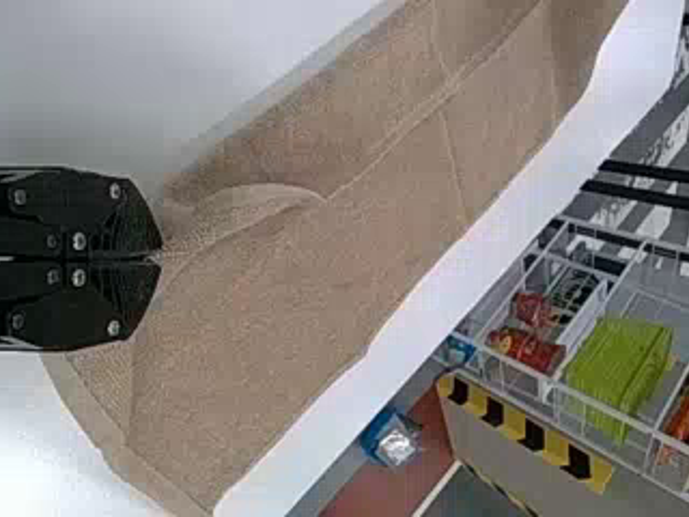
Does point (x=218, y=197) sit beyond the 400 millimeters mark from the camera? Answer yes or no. No.
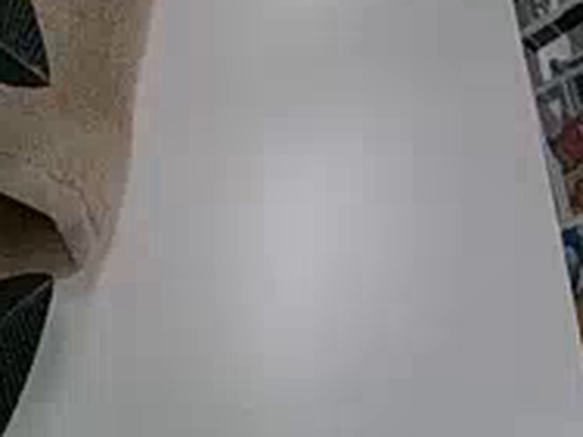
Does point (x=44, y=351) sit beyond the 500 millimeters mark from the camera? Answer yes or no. No.
